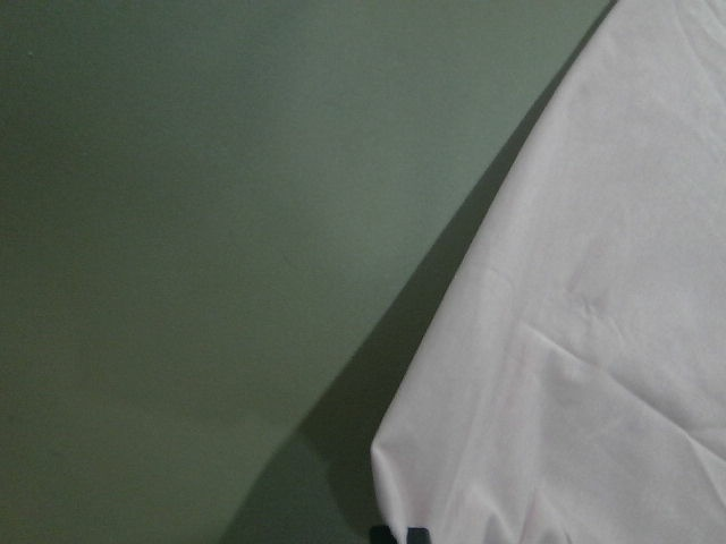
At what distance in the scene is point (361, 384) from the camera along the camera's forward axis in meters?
0.206

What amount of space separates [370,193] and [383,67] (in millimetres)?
54

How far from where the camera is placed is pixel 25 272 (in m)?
0.196

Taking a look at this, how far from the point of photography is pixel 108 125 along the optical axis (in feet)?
0.670

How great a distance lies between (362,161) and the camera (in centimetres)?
21.5

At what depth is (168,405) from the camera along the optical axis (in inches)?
7.77

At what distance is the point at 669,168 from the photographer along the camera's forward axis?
0.231 metres

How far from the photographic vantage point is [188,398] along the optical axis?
0.199 metres

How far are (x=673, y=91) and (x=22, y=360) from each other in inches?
11.40

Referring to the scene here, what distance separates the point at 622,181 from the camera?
0.745 ft

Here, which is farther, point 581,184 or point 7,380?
point 581,184

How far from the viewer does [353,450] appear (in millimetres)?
204

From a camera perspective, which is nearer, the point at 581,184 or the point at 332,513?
the point at 332,513

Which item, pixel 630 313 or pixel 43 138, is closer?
pixel 43 138

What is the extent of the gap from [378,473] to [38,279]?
143mm

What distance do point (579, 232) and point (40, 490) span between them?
23.1 centimetres

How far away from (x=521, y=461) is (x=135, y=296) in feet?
0.531

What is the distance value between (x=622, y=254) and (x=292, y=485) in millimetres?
165

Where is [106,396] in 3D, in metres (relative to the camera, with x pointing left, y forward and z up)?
(0.095, 0.195, -0.045)

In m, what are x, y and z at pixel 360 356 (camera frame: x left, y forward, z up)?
(0.001, 0.207, -0.032)

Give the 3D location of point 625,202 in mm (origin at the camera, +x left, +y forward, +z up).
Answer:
(-113, 227, 31)
